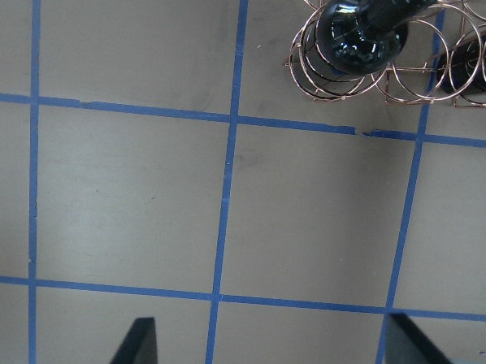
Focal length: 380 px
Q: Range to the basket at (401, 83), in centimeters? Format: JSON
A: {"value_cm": 43.9}
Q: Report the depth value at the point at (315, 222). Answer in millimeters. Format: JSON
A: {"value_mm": 493}
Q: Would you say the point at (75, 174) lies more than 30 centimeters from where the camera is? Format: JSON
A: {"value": true}
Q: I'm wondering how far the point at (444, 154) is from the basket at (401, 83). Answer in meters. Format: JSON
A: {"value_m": 0.115}
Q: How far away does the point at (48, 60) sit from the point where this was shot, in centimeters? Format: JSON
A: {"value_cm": 45.2}
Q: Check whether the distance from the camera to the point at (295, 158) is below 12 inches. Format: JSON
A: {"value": false}
